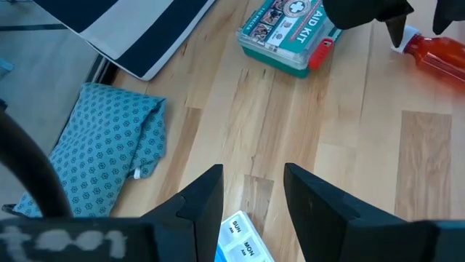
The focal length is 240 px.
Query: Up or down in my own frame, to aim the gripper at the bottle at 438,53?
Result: Go up.
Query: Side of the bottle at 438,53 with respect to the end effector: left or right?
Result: Hmm, right.
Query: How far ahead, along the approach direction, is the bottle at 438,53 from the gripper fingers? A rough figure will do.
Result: 19 cm or so.
